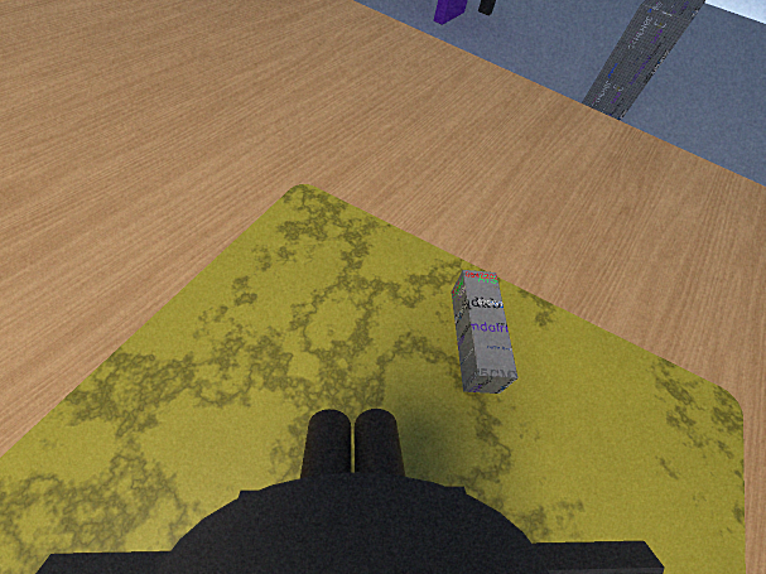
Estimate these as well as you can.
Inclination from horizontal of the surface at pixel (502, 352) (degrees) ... 0 degrees
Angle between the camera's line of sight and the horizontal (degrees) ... 54 degrees
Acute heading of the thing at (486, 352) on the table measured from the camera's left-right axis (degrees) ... 90 degrees
